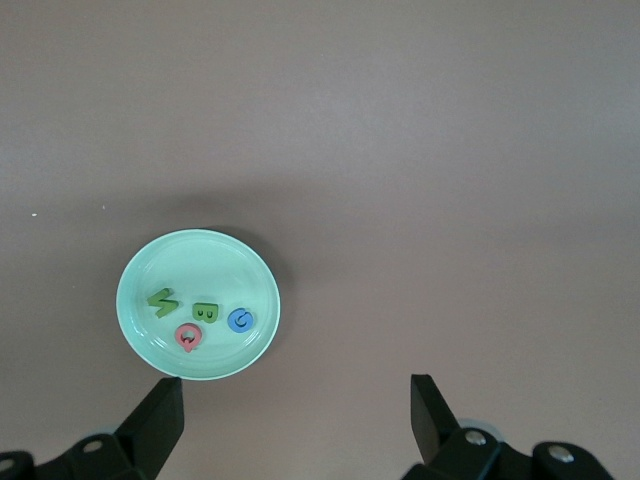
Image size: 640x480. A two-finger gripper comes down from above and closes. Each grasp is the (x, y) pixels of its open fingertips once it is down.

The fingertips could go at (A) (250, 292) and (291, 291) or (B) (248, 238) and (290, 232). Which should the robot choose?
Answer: A

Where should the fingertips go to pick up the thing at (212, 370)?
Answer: [[251, 299], [290, 309]]

